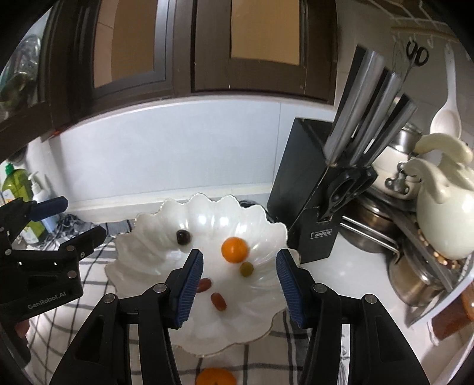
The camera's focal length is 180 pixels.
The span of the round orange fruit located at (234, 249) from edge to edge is 4.5 cm.
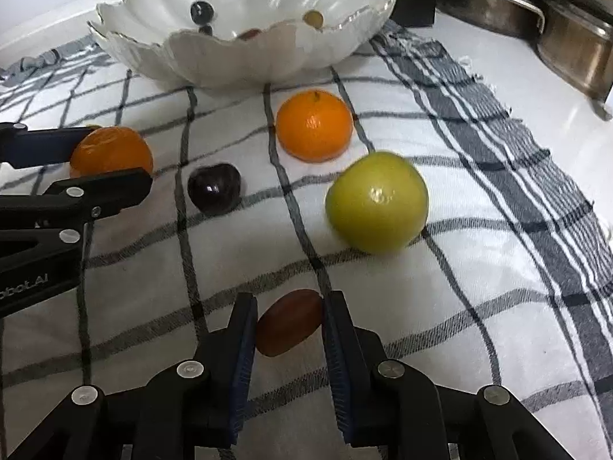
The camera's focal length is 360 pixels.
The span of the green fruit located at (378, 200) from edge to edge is 4.5 cm.
